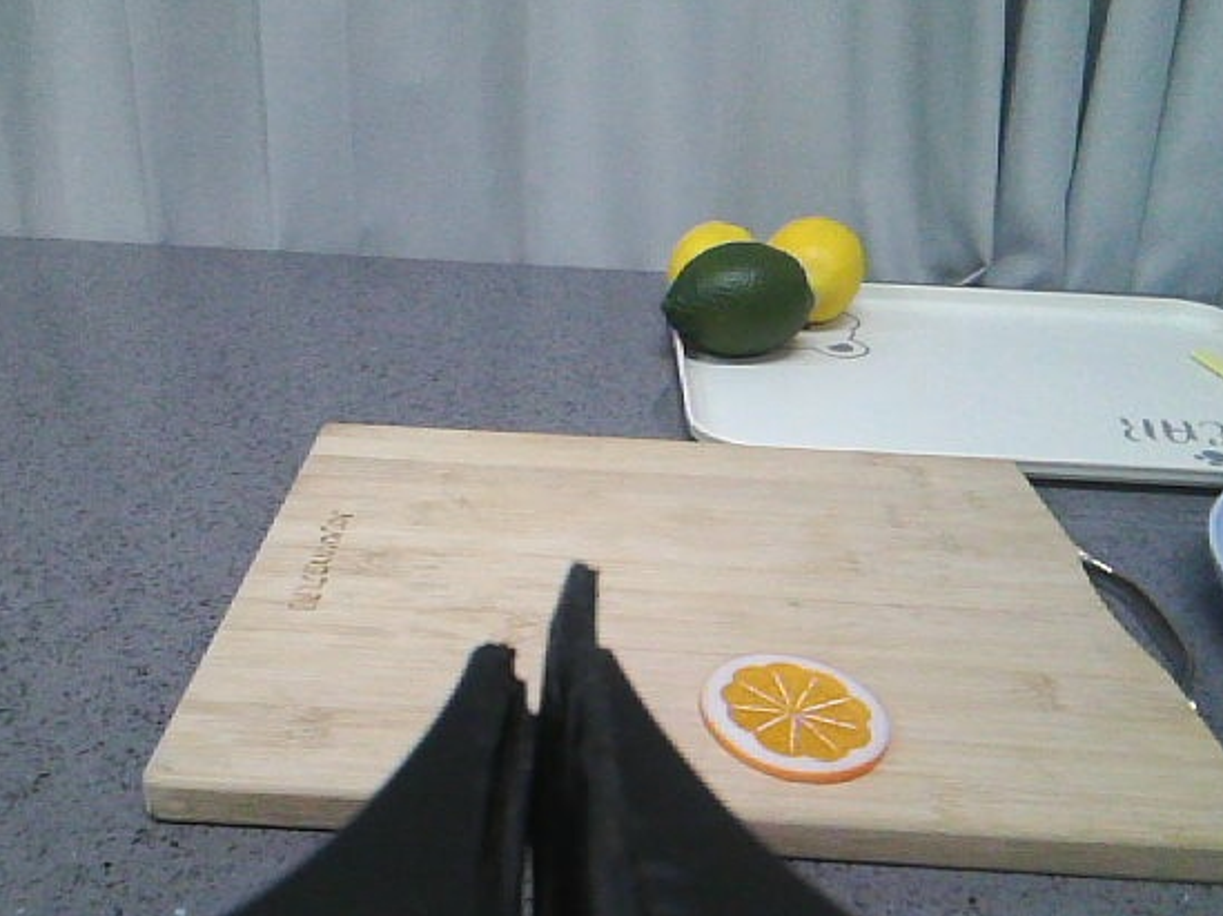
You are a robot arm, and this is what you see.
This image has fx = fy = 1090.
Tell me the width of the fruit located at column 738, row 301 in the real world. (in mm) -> 77 millimeters
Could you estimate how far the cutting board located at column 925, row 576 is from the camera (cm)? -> 42.6 centimeters
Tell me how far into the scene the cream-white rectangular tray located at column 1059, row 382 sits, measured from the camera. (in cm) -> 64.4 centimeters
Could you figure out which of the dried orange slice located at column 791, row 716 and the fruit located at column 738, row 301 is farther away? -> The fruit
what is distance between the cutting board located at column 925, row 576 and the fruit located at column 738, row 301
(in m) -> 0.245 meters
